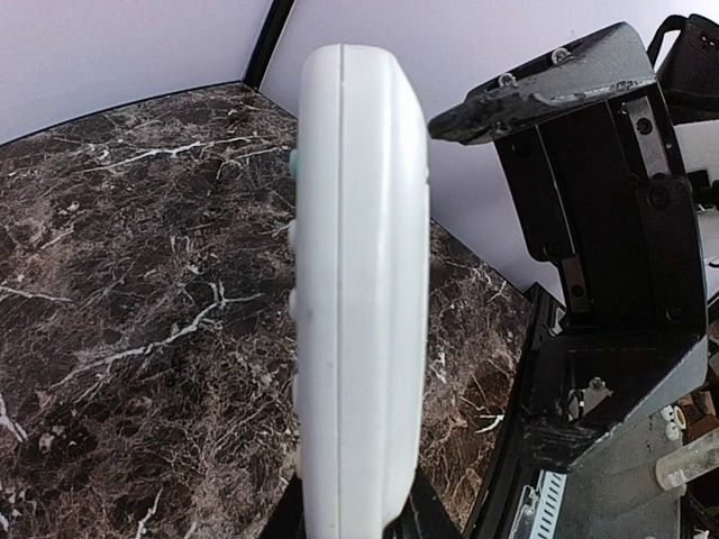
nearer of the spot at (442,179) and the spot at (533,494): The spot at (533,494).
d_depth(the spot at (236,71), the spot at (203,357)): 387 mm.
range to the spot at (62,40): 348 mm.
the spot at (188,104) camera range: 566 mm.
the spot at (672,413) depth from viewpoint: 600 mm.
